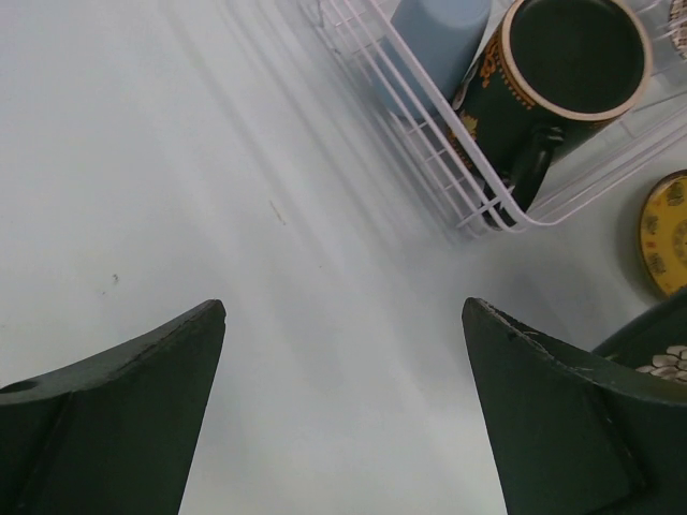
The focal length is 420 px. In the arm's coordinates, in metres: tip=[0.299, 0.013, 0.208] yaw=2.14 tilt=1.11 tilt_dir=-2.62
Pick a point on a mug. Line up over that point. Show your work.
Mug: pixel (564, 67)
Spot straight below the gripper: (323, 336)
Error right in the picture ≈ 0.149 m
Error up in the picture ≈ 0.164 m
Picture right, in the arm's axes = (cos(yaw), sin(yaw)) = (cos(2.14), sin(2.14)) = (-0.539, 0.842)
Picture up, in the arm's axes = (-sin(yaw), cos(yaw)) = (-0.842, -0.539)
Move = error right · picture right + error up · picture up = 0.149 · (-0.539, 0.842) + 0.164 · (-0.842, -0.539) = (-0.218, 0.037) m
New position = tip + move = (0.299, 0.013) + (-0.218, 0.037) = (0.081, 0.050) m
Distance to move = √((-0.218)² + 0.037²) = 0.221 m
Lined up before moving (within 0.02 m)? 0.221 ≥ 0.02, so no
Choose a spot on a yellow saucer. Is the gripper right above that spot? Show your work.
Yellow saucer: pixel (663, 211)
Spot straight below the gripper: (323, 336)
Error right in the picture ≈ 0.315 m
Error up in the picture ≈ 0.113 m
Picture right, in the arm's axes = (cos(yaw), sin(yaw)) = (cos(2.14), sin(2.14)) = (-0.539, 0.842)
Picture up, in the arm's axes = (-sin(yaw), cos(yaw)) = (-0.842, -0.539)
Move = error right · picture right + error up · picture up = 0.315 · (-0.539, 0.842) + 0.113 · (-0.842, -0.539) = (-0.265, 0.204) m
New position = tip + move = (0.299, 0.013) + (-0.265, 0.204) = (0.034, 0.217) m
Distance to move = √((-0.265)² + 0.204²) = 0.334 m
Lined up (within 0.02 m)? 0.334 ≥ 0.02, so no
